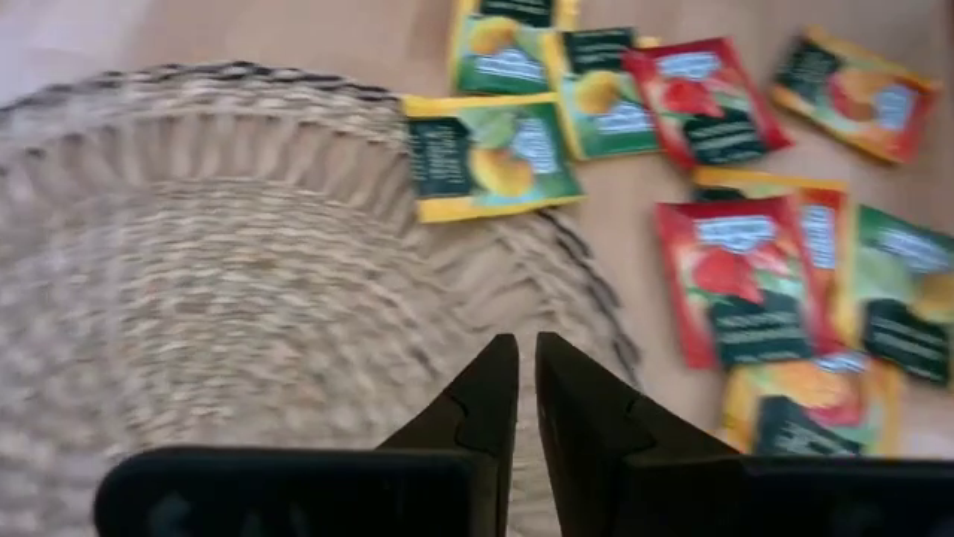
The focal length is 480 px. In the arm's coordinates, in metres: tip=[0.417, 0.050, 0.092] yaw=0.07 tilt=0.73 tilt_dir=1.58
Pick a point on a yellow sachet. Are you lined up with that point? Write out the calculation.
Yellow sachet: pixel (492, 157)
Spot straight below the gripper: (497, 405)
Error right in the picture: about -0.001 m
Error up in the picture: about 0.111 m
Picture right, in the arm's axes = (cos(yaw), sin(yaw)) = (cos(0.07), sin(0.07)) = (0.998, 0.070)
Picture up, in the arm's axes = (-sin(yaw), cos(yaw)) = (-0.070, 0.998)
Move = error right * picture right + error up * picture up = -0.001 * (0.998, 0.070) + 0.111 * (-0.070, 0.998) = (-0.009, 0.111) m
New position = tip + move = (0.417, 0.050) + (-0.009, 0.111) = (0.408, 0.161) m
Distance to move = sqrt((-0.009)^2 + 0.111^2) = 0.111 m
Lined up (within 0.02 m)? 0.111 >= 0.02, so no
